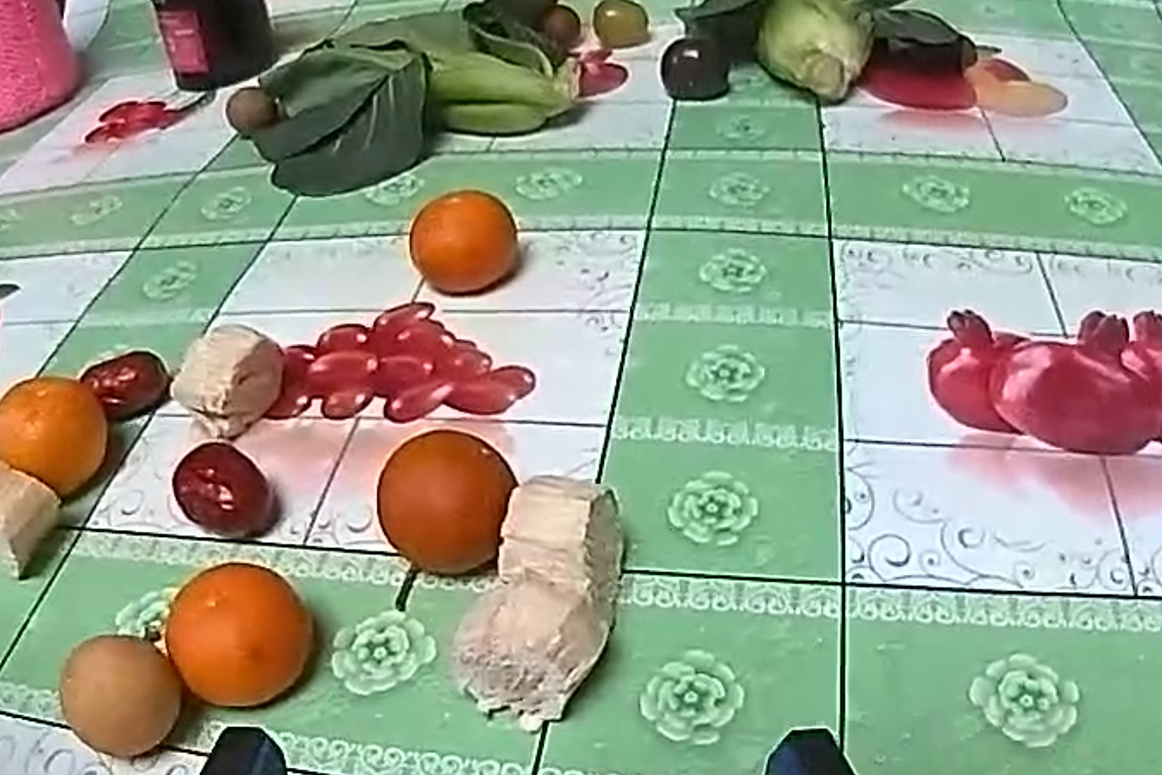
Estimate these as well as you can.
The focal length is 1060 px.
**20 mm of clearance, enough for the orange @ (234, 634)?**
Nope.

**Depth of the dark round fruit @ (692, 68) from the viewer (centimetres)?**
That's 40.1 cm.

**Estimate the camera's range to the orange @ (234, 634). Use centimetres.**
About 20.9 cm.

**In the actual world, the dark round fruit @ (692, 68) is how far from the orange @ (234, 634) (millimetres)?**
About 306 mm.

